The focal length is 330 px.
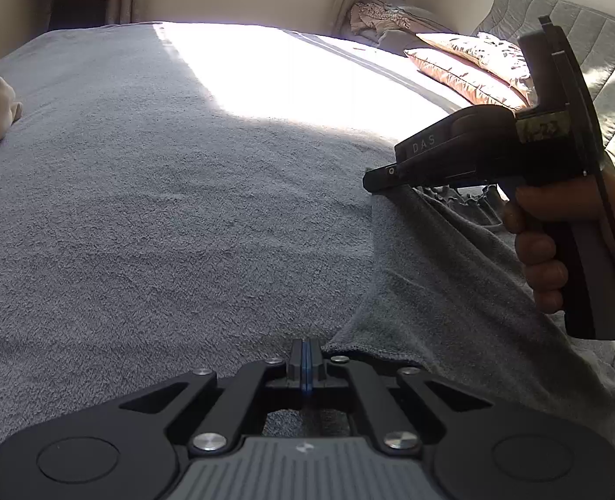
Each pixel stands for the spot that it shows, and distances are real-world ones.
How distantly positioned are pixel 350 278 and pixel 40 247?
0.213 metres

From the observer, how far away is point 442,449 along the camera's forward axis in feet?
0.171

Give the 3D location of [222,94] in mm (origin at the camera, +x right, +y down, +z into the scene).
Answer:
(-118, -221, 409)

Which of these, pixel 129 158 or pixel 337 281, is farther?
pixel 129 158

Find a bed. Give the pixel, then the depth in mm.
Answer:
(135,234), 192 mm

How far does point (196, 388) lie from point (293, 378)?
0.034 m

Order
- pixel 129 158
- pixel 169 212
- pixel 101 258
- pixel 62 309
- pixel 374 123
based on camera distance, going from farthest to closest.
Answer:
pixel 374 123, pixel 129 158, pixel 169 212, pixel 101 258, pixel 62 309

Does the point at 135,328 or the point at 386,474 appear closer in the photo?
the point at 386,474

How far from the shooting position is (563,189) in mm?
138

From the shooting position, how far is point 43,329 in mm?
128

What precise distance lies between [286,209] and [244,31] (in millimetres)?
1041

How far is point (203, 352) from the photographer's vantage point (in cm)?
14.9

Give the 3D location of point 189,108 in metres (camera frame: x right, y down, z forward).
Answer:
(-0.144, -0.176, 0.354)

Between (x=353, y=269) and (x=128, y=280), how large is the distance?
0.464ft

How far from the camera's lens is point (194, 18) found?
1.714 m

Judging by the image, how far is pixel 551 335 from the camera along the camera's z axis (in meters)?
0.196

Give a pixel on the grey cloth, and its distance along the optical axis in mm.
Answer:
[441,286], 207 mm

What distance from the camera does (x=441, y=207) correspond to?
0.263 metres

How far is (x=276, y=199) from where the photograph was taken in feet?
0.814
